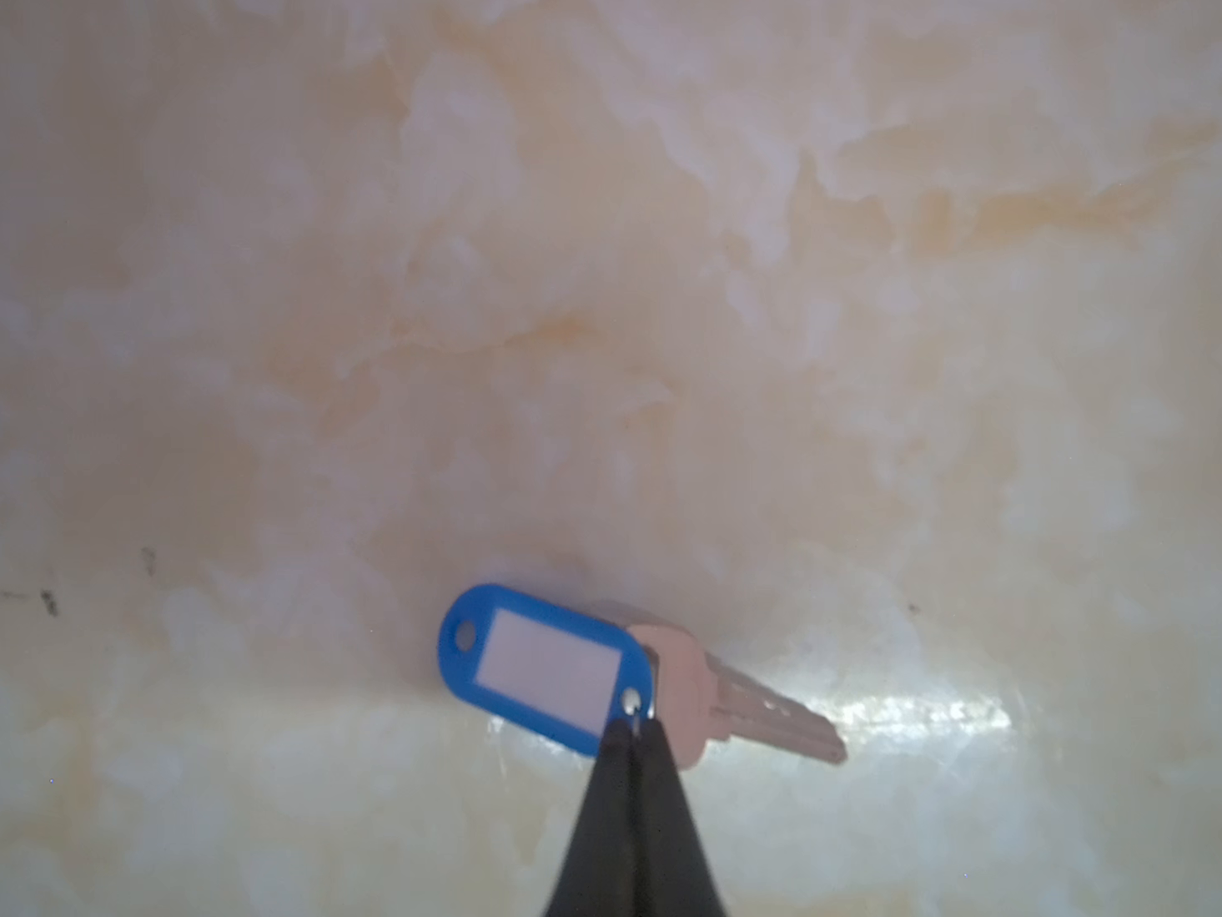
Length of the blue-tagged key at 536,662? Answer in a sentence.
It's about 45 mm long.
